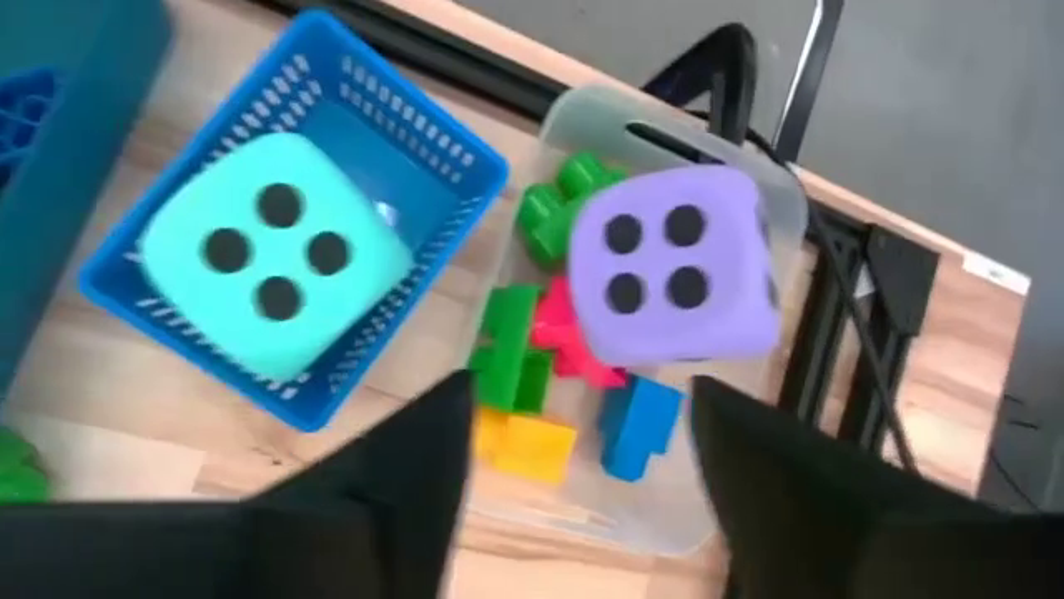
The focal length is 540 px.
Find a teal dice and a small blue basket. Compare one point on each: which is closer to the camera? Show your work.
Teal dice: pixel (275, 252), depth ≈ 20.5 cm
Small blue basket: pixel (416, 167), depth ≈ 29.6 cm
Compare the depths: 20.5 < 29.6
Answer: teal dice
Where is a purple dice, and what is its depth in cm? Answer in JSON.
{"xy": [674, 265], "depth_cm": 22.2}
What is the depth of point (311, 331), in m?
0.21
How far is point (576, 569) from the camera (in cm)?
32.4
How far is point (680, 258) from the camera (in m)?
0.22
